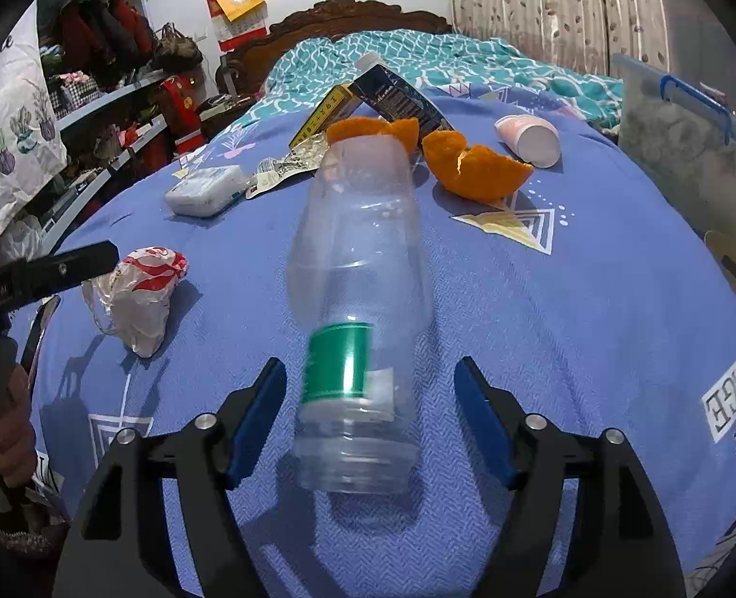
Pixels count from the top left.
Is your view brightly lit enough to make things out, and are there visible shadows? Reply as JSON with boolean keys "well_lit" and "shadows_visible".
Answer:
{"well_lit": true, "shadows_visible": true}
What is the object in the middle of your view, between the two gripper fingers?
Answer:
A clear plastic bottle
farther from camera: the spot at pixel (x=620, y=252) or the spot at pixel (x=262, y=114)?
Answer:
The spot at pixel (x=262, y=114)
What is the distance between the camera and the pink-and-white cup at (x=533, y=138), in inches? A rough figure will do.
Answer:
10 inches
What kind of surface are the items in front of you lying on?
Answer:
A bed with a blue patterned cover
